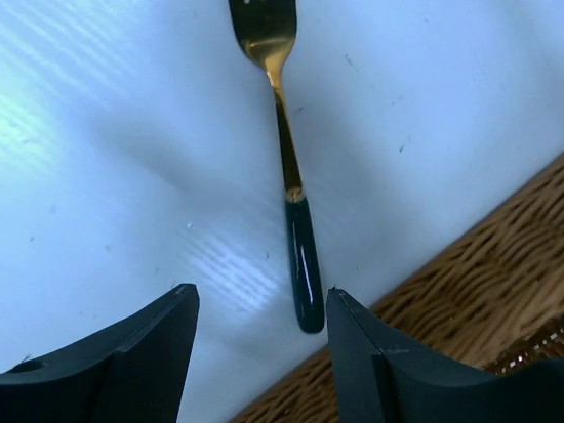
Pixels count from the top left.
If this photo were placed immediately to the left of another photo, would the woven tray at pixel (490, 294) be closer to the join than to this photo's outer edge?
Yes

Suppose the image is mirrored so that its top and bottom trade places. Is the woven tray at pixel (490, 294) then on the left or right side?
Right

